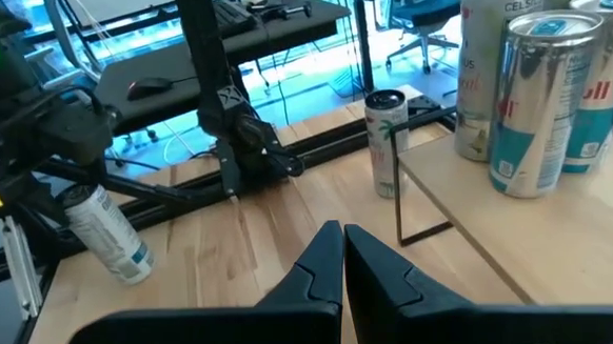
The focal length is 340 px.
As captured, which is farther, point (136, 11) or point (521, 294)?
point (136, 11)

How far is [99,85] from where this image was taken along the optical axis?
113.7 cm

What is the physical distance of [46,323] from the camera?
1.571 feet

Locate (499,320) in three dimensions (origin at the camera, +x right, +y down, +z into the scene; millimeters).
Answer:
(20, 15, 34)

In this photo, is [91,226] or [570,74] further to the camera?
[91,226]

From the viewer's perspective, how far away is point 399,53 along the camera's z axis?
2998 millimetres

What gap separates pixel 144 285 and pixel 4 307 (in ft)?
0.74

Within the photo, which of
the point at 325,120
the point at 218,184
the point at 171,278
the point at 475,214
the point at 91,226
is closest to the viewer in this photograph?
the point at 475,214

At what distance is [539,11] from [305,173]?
437 mm

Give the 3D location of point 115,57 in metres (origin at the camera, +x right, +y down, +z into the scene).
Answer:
(-1.586, -0.953, 2.879)

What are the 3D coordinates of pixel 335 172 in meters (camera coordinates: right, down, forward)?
(0.053, 0.000, 0.612)

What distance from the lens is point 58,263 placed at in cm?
57.6

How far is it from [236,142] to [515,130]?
425 mm

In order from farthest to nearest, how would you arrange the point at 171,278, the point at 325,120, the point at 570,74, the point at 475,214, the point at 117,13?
the point at 117,13, the point at 325,120, the point at 171,278, the point at 475,214, the point at 570,74

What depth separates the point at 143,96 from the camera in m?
0.96

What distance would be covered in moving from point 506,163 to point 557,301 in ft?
0.36

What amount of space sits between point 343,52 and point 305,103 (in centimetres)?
101.8

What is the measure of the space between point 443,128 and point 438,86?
2081 mm

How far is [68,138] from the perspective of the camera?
34.6 centimetres

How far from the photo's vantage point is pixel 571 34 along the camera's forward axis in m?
0.21

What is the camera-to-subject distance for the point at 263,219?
0.55 metres

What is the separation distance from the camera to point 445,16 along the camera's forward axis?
2.62 metres

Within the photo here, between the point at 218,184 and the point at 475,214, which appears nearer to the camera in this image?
the point at 475,214
